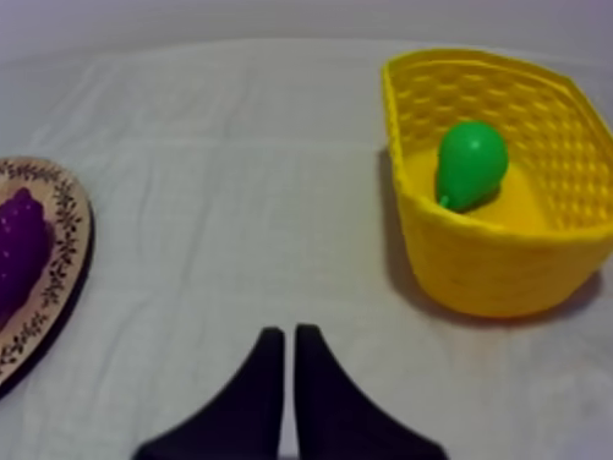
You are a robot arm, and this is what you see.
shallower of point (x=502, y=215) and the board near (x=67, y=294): The board near (x=67, y=294).
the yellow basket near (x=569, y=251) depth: 24 cm.
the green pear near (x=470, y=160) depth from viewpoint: 37 cm.
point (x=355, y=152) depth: 44 cm.
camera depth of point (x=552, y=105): 38 cm.
